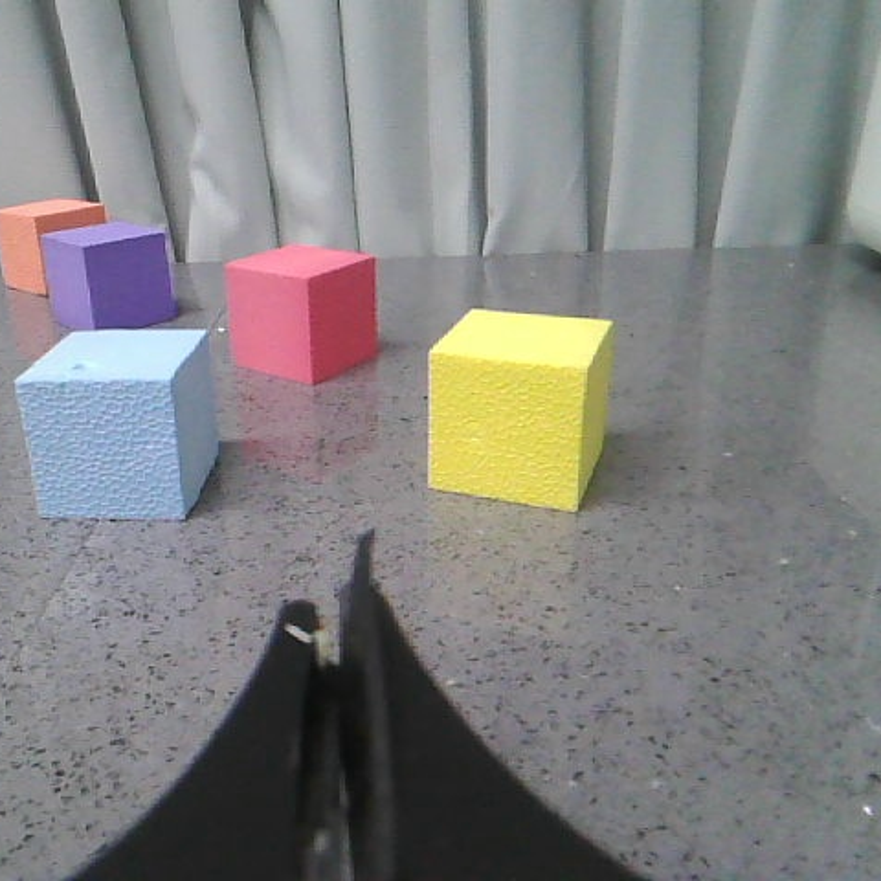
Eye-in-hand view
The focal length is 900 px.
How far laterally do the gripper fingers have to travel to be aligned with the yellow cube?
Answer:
right by 69 mm
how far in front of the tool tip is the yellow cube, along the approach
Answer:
222 mm
